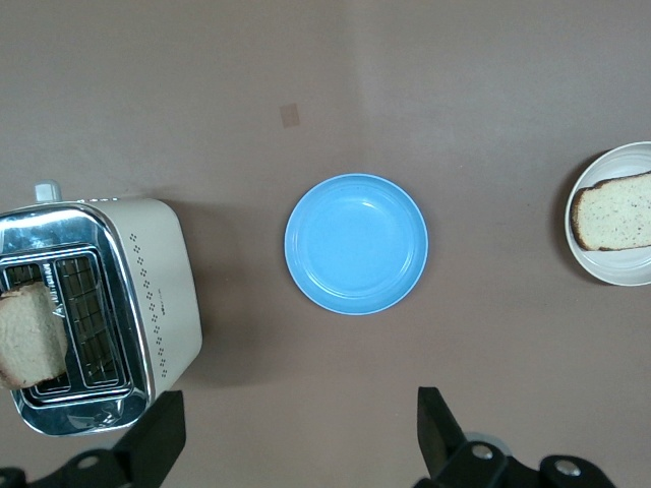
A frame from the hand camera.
the bread slice at [33, 334] along-axis offset from the jaw tips: 22.4 cm
the blue plate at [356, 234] along-axis distance ahead of gripper: 39.9 cm
the bread slice at [33, 334] left/right of gripper: left
